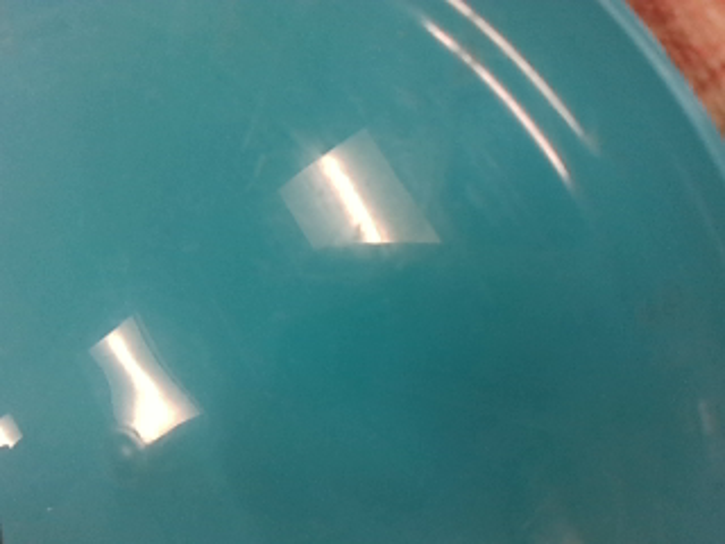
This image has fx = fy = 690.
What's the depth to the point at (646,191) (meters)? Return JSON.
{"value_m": 0.074}
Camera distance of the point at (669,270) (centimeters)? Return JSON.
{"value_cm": 7.5}
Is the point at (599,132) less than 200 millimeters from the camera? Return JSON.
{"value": true}
